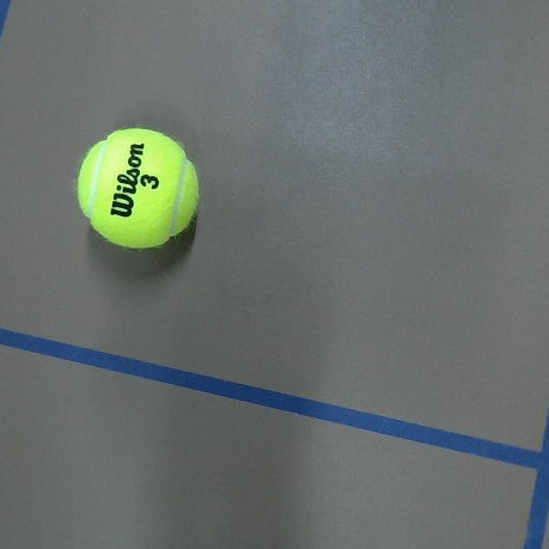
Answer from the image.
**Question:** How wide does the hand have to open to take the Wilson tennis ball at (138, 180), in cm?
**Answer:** 6.5 cm.

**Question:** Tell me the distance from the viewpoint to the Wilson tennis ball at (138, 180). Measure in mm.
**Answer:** 294 mm.

